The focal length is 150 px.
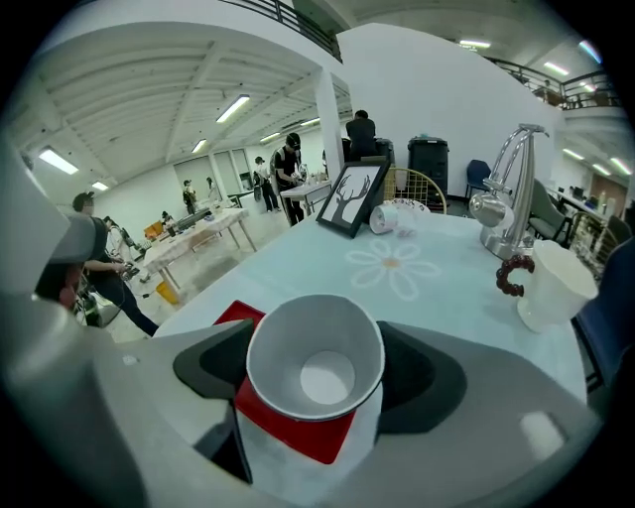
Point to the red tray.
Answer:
(239, 317)

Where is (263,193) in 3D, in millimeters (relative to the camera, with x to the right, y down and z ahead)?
(-1422, -1515, 3805)

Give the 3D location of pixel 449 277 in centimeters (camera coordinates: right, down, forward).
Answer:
(20.6, 4.2, 18.4)

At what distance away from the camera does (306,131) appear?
409.2 cm

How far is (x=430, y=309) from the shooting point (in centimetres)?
15.5

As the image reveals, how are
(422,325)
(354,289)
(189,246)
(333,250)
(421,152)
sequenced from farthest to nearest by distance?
(421,152) → (189,246) → (333,250) → (354,289) → (422,325)

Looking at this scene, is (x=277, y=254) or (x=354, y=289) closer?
(x=354, y=289)

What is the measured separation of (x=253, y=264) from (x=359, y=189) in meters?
0.305

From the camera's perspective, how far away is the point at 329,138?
2.065m

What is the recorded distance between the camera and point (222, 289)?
0.258 meters

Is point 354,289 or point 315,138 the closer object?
point 354,289

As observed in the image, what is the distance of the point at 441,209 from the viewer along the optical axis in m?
1.769

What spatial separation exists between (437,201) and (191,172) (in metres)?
6.943

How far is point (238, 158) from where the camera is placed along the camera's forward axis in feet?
15.668

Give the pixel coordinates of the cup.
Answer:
[316,368]

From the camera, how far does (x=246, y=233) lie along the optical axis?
80.09 inches

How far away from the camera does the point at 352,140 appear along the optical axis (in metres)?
1.811

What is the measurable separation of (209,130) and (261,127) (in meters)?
1.673

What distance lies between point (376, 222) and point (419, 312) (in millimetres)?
216
